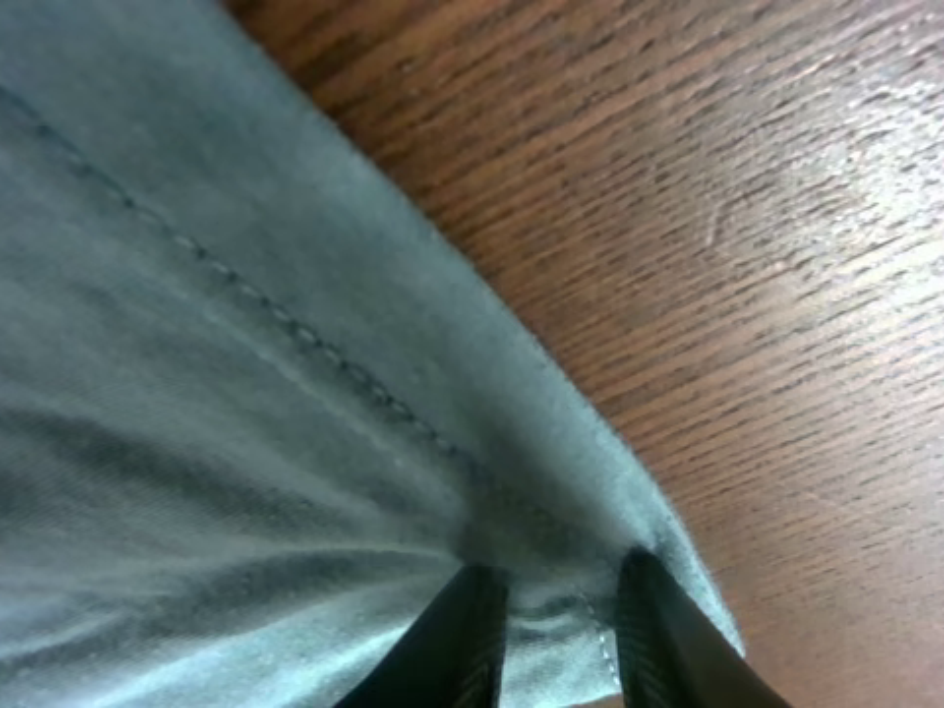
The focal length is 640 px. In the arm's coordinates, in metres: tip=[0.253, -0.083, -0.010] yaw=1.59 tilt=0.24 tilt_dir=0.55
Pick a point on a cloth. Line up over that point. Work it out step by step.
Cloth: pixel (264, 423)
Where the gripper would land: (557, 585)
Gap right in the image ≈ -0.033 m
Gap up in the image ≈ 0.034 m
Image right, in the arm's axes = (cos(yaw), sin(yaw)) = (cos(1.59), sin(1.59)) = (-0.019, 1.000)
Image up, in the arm's axes = (-sin(yaw), cos(yaw)) = (-1.000, -0.019)
Move = gap right · image right + gap up · image up = -0.033 · (-0.019, 1.000) + 0.034 · (-1.000, -0.019) = (-0.033, -0.034) m
New position = tip + move = (0.253, -0.083) + (-0.033, -0.034) = (0.220, -0.117) m
Length of the move = √((-0.033)² + (-0.034)²) = 0.047 m
Already lined up (within 0.02 m)? 0.047 ≥ 0.02, so no
